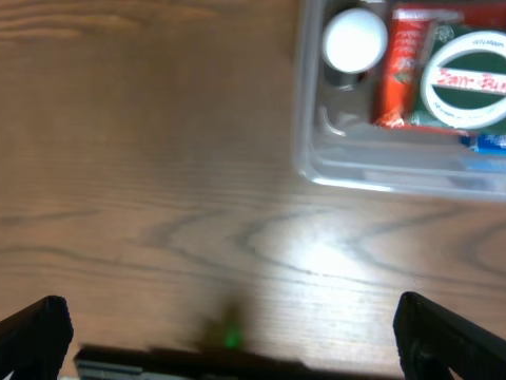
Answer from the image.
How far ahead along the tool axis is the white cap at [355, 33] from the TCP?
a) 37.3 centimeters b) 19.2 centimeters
b)
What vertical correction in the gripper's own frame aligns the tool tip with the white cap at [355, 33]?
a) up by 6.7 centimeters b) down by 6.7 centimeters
a)
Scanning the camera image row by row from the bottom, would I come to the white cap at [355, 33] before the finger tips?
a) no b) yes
a)
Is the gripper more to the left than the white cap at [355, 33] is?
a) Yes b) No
a)
